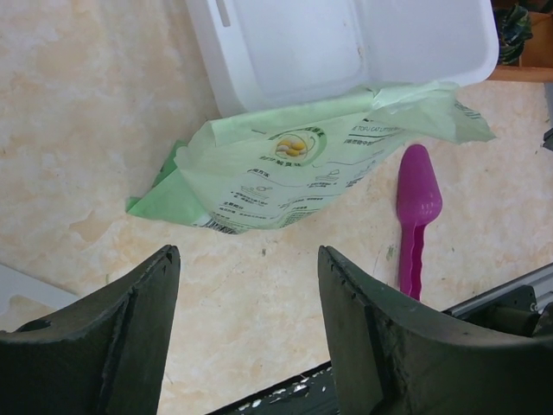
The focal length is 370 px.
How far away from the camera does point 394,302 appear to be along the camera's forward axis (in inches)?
3.67

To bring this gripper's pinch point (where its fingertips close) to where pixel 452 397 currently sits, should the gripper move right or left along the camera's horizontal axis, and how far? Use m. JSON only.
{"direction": "right", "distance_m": 0.038}

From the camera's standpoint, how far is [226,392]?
17.34 inches

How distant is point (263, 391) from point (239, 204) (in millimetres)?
273

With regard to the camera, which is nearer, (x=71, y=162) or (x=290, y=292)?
(x=71, y=162)

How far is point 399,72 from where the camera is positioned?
20.29 inches

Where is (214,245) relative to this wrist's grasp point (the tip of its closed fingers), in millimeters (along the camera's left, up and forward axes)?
(62, -25, 287)

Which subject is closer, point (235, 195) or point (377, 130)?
point (377, 130)

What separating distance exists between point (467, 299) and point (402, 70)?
1.204ft

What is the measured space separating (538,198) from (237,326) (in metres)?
0.583

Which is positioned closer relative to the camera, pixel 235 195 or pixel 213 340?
pixel 235 195

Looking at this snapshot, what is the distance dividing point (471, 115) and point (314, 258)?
10.82 inches

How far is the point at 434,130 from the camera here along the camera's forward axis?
26.5 centimetres

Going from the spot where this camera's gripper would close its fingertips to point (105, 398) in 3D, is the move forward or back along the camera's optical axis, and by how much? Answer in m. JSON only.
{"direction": "back", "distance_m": 0.078}

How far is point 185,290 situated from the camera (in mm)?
420

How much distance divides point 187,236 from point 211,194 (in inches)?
5.70

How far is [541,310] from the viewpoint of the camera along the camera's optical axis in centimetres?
67.8

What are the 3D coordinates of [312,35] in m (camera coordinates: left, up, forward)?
(-0.046, 0.225, 0.492)

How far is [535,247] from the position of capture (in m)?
0.681

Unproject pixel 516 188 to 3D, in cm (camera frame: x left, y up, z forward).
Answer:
(-40.6, 3.3, 66.2)

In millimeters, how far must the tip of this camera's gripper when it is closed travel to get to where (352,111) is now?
121

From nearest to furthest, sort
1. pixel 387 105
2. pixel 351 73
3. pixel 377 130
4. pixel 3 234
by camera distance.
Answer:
pixel 387 105, pixel 377 130, pixel 3 234, pixel 351 73

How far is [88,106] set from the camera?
0.378 meters

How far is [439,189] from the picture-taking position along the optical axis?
58.7cm

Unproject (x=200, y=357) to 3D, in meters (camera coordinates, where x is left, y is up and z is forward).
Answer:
(0.088, -0.174, 0.427)

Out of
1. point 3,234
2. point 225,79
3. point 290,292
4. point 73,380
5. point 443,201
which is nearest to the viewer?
point 73,380

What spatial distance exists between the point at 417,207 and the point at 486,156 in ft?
0.648
